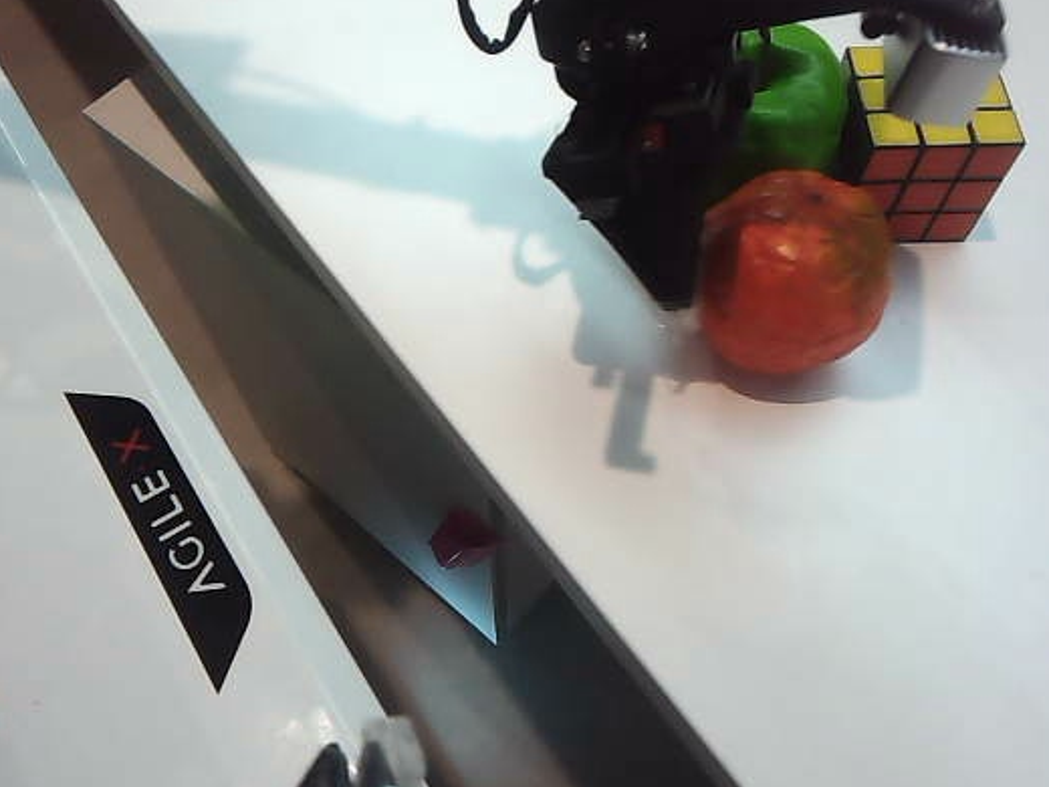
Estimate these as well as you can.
[request] Estimate the true distance between the white AgileX base plate at [31, 529] and the orange-red fruit at [795, 271].
[reply] My estimate is 304 mm.
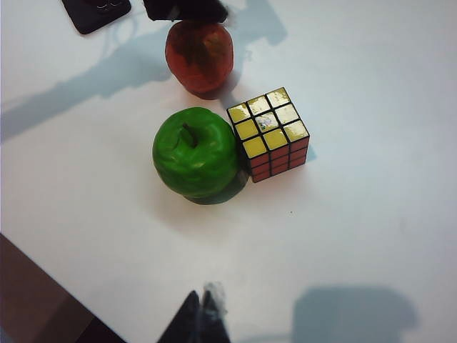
[request] Estimate the true distance between the green apple at [194, 151] and the black phone at [95, 11].
[reply] My estimate is 296 mm.
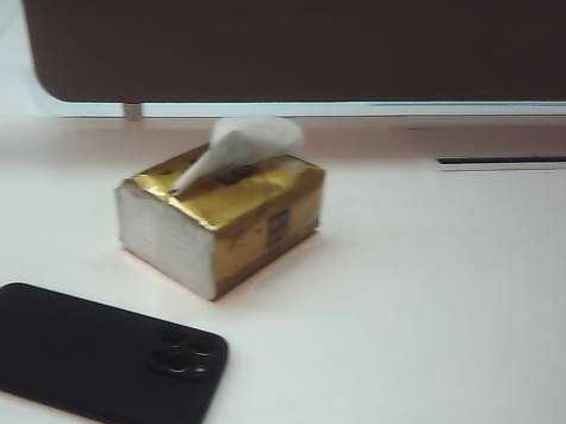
[request] Estimate the true distance between the gold foil tissue pack at [221, 219] and the flat black phone at [82, 357].
[reply] My estimate is 124 mm.
